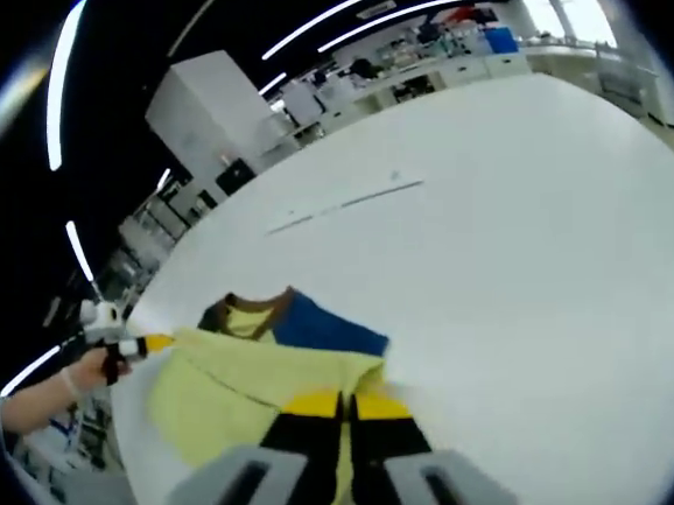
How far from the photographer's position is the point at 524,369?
0.095 m

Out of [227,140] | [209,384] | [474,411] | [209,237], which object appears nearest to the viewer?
[474,411]

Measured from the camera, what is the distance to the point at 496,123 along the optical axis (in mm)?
307

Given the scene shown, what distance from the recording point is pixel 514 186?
0.194 metres

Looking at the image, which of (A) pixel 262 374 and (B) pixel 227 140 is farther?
(B) pixel 227 140

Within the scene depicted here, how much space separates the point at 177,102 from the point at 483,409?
10.697 feet

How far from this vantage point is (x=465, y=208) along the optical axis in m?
0.212

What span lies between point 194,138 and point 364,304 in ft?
10.017

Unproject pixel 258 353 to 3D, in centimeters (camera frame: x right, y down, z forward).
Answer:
(-6.0, 7.6, 16.8)

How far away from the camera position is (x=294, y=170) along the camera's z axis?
2.363 ft

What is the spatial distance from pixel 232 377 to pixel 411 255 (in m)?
0.186

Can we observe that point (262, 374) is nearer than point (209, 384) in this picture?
Yes

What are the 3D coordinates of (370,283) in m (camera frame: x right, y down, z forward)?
(0.029, 0.028, 0.213)

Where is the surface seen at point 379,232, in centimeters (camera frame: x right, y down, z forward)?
(4.6, -2.2, 26.0)

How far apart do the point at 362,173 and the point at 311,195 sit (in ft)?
0.351

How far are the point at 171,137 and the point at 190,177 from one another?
645 millimetres

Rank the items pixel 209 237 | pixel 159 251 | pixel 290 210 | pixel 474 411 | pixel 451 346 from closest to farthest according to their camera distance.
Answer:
pixel 474 411, pixel 451 346, pixel 290 210, pixel 209 237, pixel 159 251

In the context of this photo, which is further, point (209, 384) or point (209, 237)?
point (209, 237)

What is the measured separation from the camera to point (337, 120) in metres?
1.953

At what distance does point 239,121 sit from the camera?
2.318 m

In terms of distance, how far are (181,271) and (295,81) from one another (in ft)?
6.589

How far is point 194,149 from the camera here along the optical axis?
2.419 meters

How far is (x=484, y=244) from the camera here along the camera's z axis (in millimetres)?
172
